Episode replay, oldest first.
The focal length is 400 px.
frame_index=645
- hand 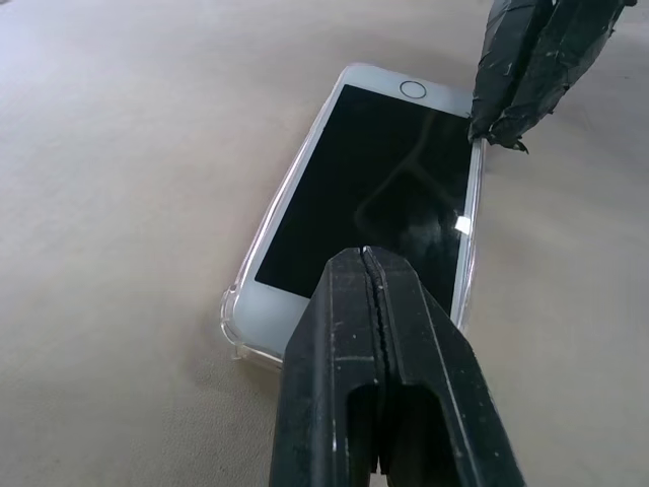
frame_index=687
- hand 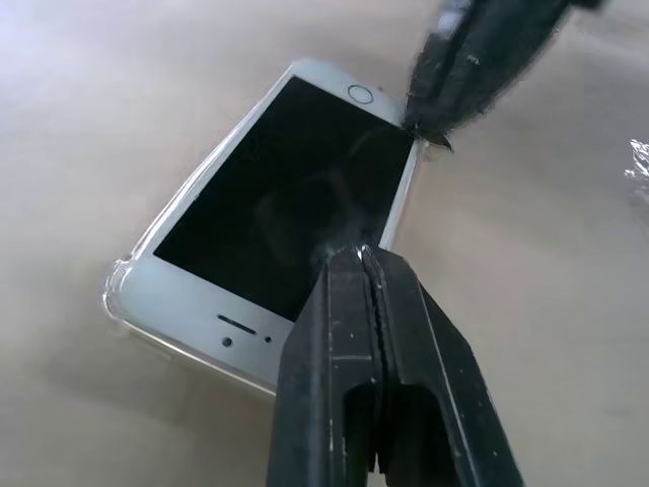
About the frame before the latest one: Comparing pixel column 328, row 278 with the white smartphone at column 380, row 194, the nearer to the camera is pixel column 328, row 278.
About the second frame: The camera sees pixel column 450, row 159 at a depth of 5.5 inches.
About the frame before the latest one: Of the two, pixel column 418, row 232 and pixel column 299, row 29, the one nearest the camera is pixel column 418, row 232.
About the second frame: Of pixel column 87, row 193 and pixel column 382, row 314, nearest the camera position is pixel column 382, row 314.
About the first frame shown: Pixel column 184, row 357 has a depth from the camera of 3.7 inches.
